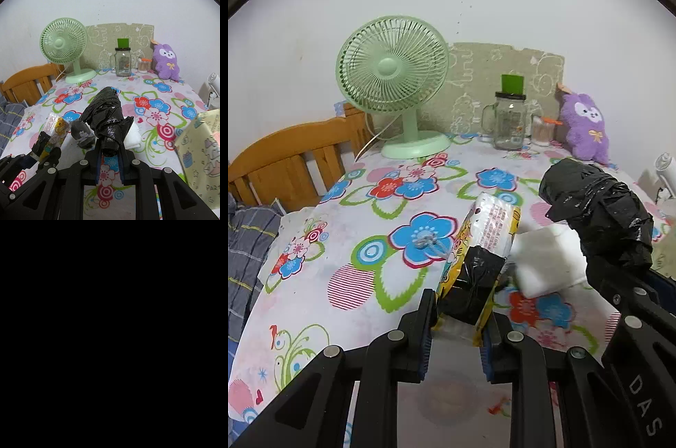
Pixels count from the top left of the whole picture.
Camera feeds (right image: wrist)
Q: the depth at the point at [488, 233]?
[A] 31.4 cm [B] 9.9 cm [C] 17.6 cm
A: [B]
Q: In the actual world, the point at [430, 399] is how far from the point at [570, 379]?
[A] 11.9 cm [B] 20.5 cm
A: [A]
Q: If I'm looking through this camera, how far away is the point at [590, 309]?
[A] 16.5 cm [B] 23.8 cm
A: [A]
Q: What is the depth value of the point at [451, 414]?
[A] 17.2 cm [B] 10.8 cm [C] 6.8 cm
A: [B]
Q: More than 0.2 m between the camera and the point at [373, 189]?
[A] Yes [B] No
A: [A]
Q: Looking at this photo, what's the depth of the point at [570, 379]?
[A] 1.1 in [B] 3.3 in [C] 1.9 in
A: [C]
